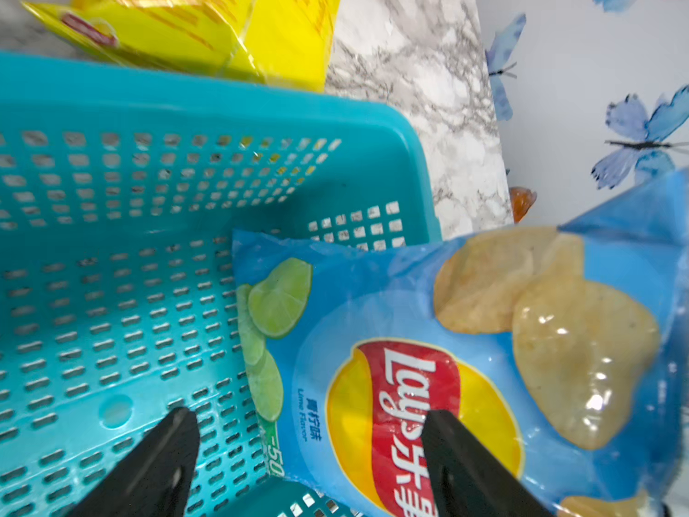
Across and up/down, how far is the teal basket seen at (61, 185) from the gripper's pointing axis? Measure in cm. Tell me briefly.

Shift 10.2 centimetres to the left and 5.2 centimetres up.

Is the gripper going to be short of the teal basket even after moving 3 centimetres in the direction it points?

Yes.

